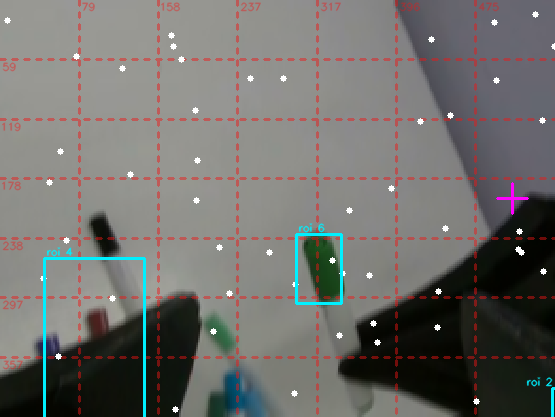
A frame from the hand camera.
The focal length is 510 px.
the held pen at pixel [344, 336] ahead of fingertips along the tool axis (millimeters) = 32
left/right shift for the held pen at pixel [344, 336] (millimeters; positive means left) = -5
